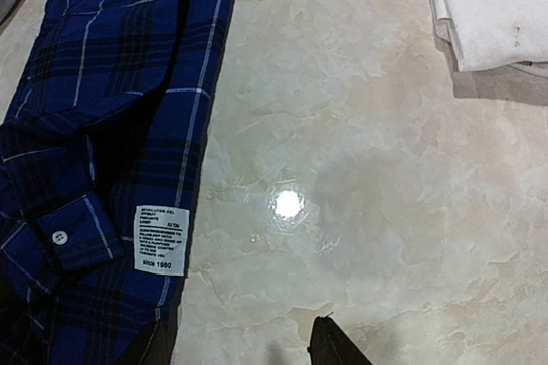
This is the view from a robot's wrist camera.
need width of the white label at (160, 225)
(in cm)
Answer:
Maybe 4.0 cm.
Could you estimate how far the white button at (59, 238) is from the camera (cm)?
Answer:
23.9 cm from the camera.
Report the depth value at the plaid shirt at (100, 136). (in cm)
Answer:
Around 25.5 cm.
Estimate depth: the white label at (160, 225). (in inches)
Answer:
9.5 in or so.
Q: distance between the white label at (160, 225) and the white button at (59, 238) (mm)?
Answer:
Somewhere around 84 mm.
